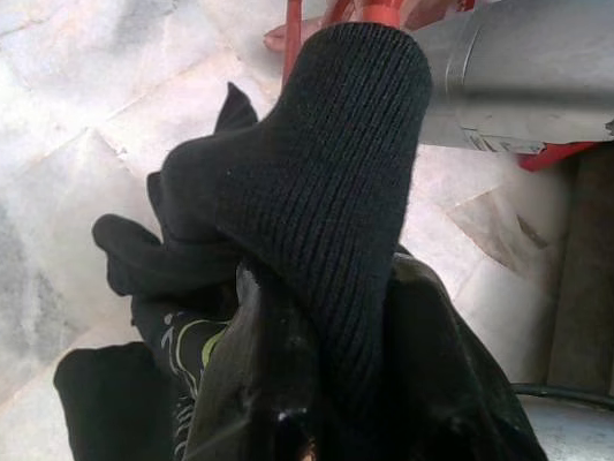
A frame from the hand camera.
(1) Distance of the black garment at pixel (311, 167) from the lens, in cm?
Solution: 6.7 centimeters
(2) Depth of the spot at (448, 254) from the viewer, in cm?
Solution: 95.1 centimeters
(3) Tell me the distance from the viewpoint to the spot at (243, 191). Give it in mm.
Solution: 72 millimeters
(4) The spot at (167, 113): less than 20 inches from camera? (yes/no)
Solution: no
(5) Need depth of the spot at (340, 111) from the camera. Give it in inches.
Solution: 2.7 inches
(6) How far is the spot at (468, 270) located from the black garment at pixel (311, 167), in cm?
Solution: 95.7 centimeters
